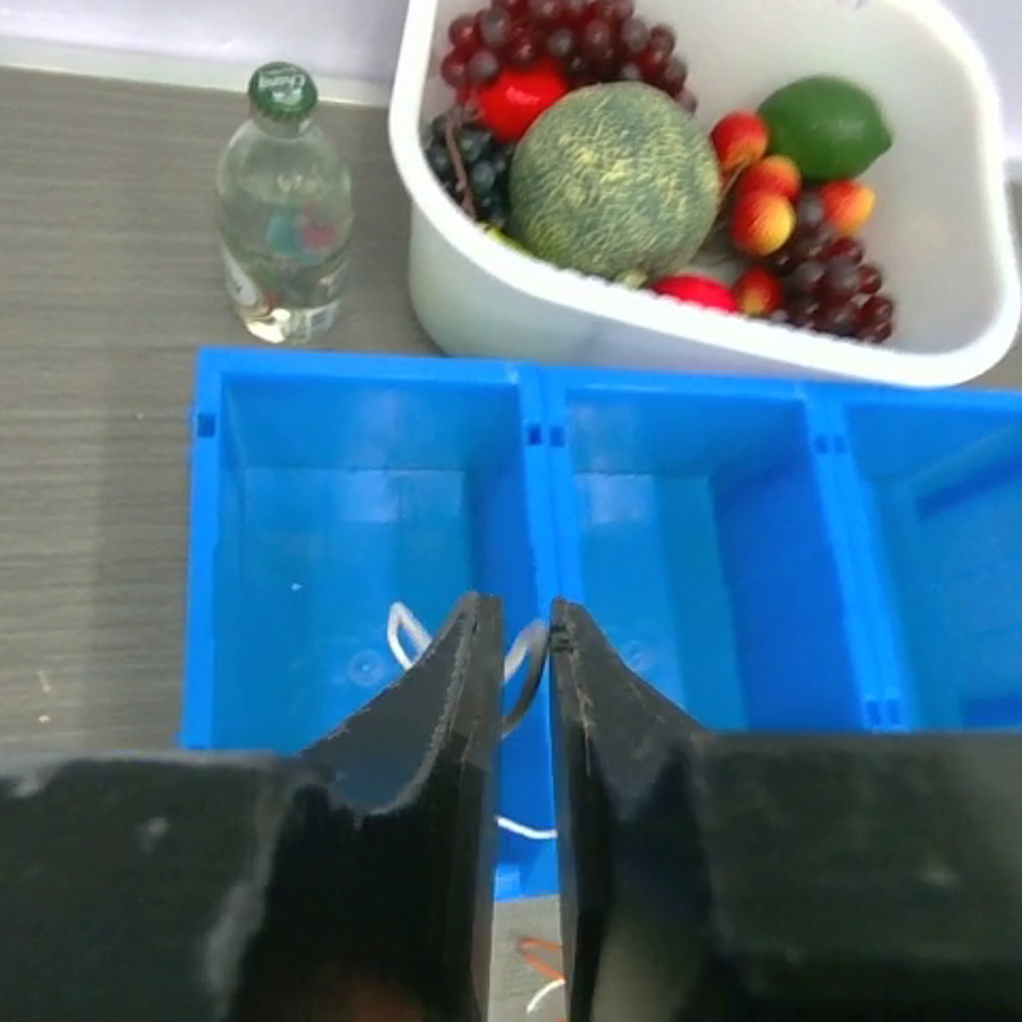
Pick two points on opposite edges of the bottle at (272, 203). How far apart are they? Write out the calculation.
Actual size ≈ 6.1 cm
Endpoints: (220, 208), (351, 196)
Size in pixels = √((351 - 220)² + (208 - 196)²) = 132 px
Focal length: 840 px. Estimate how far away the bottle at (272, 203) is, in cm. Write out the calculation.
Distance from the camera = focal length · actual size / size in pixels = 840 · 6.1 / 132 = 38.8 cm
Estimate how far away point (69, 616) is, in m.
0.408
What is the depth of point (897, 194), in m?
0.539
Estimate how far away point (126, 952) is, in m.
0.029
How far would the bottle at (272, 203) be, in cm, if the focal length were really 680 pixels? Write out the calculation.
Distance from the camera = focal length · actual size / size in pixels = 680 · 6.1 / 132 = 31.4 cm
